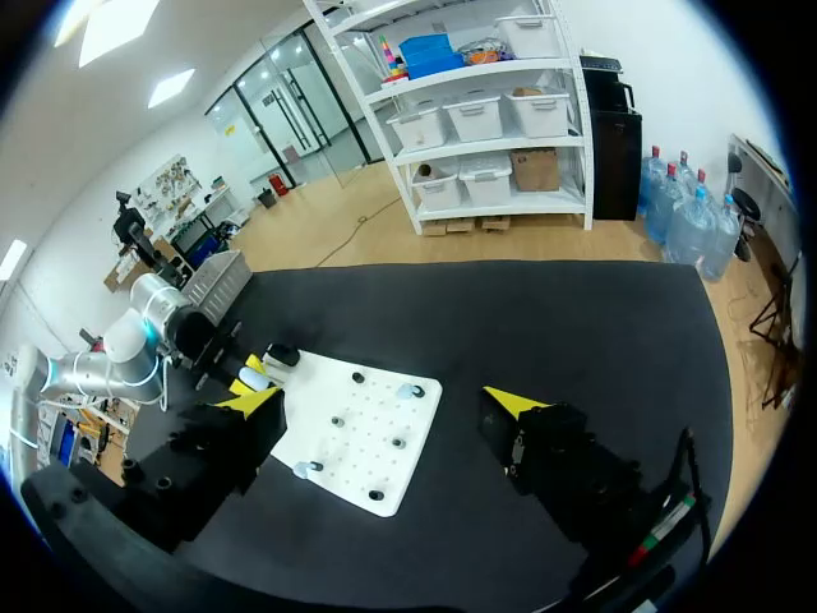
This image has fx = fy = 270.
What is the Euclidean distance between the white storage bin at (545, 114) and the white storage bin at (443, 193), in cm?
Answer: That's roughly 79.3 cm.
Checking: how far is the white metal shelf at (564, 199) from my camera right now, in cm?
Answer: 128.9 cm, roughly.
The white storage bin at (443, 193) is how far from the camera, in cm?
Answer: The camera is 153.2 cm from the white storage bin at (443, 193).
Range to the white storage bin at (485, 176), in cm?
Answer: I'd estimate 133.1 cm.
